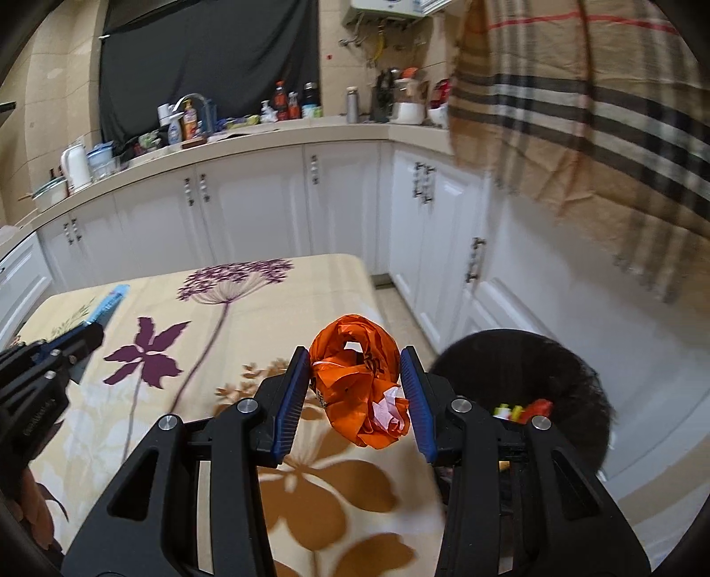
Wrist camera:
width of the orange plastic bag near (356, 385) (inches) ... 1.4
the orange plastic bag near (356, 385) z distance from camera (inches) ... 4.0
